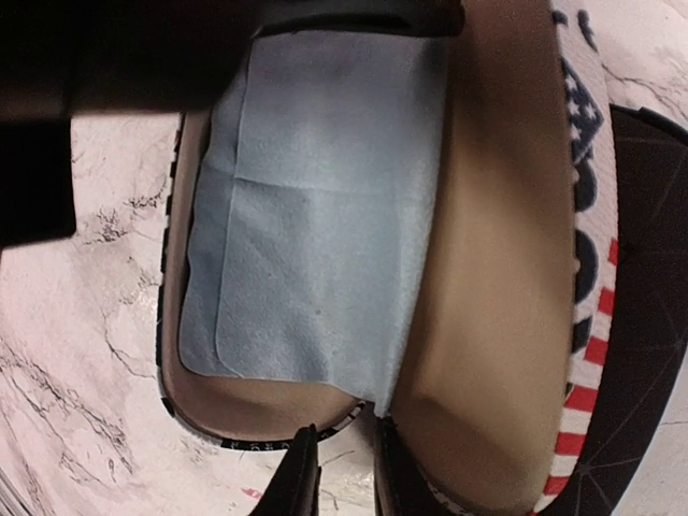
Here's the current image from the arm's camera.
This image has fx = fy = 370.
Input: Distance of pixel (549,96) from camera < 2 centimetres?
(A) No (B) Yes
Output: (A)
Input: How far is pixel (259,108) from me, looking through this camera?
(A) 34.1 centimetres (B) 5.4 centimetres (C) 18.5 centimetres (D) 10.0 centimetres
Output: (D)
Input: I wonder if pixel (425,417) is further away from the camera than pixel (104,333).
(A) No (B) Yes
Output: (A)
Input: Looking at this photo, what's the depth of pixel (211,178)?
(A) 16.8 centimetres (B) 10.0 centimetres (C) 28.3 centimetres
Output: (B)
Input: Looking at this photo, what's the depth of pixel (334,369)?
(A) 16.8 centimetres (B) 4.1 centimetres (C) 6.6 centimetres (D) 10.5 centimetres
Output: (D)
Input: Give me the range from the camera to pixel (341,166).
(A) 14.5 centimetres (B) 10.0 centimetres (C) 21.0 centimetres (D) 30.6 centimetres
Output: (B)
